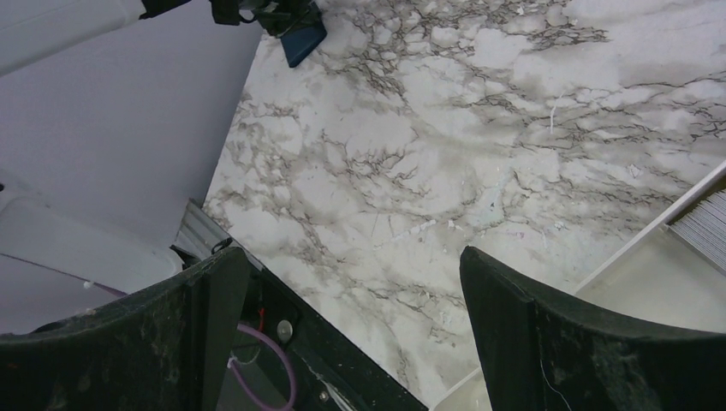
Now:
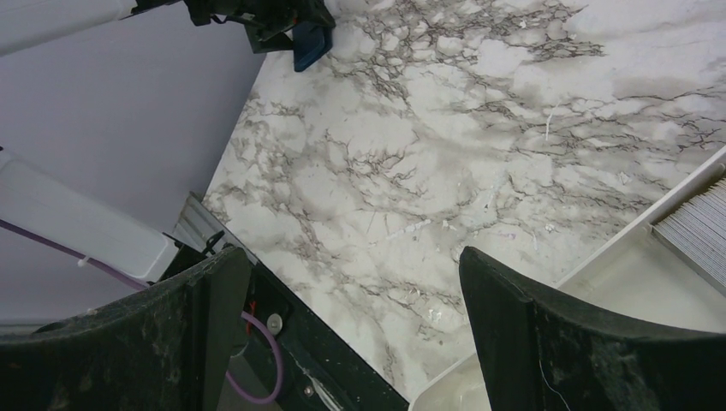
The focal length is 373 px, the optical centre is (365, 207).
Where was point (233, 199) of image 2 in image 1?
[233, 204]
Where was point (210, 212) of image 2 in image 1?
[211, 219]
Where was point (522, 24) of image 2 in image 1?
[520, 10]
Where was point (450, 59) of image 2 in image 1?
[446, 51]
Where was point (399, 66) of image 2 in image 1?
[393, 60]
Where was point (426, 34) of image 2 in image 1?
[419, 25]
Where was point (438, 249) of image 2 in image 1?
[445, 250]
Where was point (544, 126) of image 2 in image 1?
[548, 119]
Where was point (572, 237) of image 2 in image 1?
[582, 234]
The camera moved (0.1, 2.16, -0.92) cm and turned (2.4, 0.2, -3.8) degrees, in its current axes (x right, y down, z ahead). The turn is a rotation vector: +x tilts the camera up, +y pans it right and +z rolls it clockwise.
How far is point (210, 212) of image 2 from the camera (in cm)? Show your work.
Same point in image 1: (211, 219)
Lens distortion: small
Without the rotation = (211, 219) rotated by (-2.4, -0.2, 3.8) degrees = (208, 224)
Shift in y = 224 - 212 = 12 px
Pixels from centre = 224 - 207 = 17 px
Depth = (focal length * move down - pixels from centre * move ahead) / shift = (373 * 2.16 - 17 * (-0.92)) / 12 = (805.68 - (-15.64)) / 12 = 821.32 / 12 = 68.4 cm
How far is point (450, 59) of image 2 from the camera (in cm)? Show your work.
Same point in image 1: (446, 51)
Lens distortion: small
Without the rotation = (446, 51) rotated by (-2.4, -0.2, 3.8) degrees = (453, 75)
Shift in y = 75 - 59 = 16 px
Pixels from centre = 75 - 207 = -132 px
Depth = (focal length * move down - pixels from centre * move ahead) / shift = (373 * 2.16 - (-132) * (-0.92)) / 16 = (805.68 - 121.44) / 16 = 684.24 / 16 = 42.8 cm
